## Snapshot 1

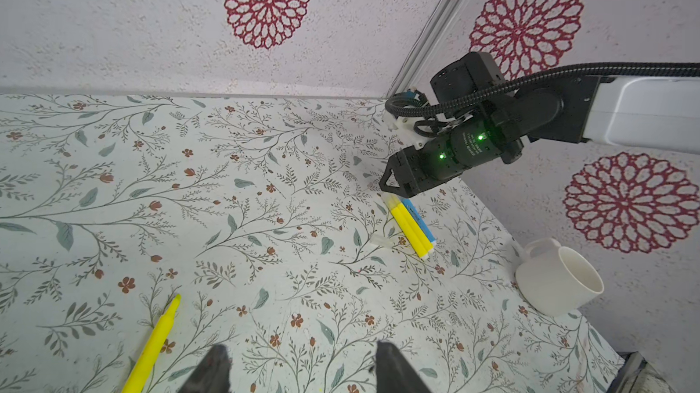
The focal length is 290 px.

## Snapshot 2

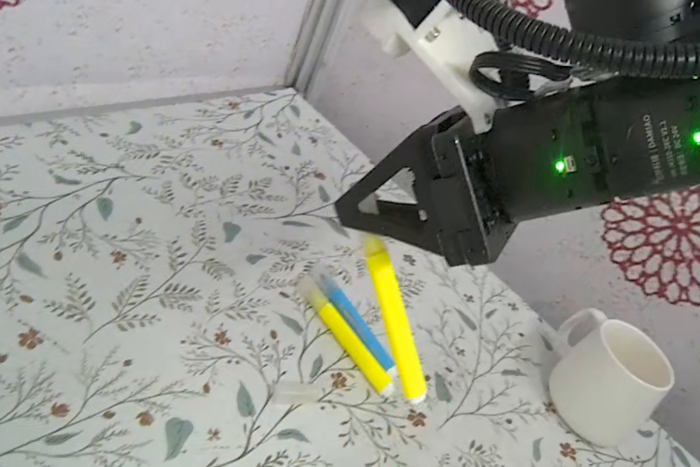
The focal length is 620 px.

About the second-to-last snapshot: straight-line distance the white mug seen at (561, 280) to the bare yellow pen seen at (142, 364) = 61.3 centimetres
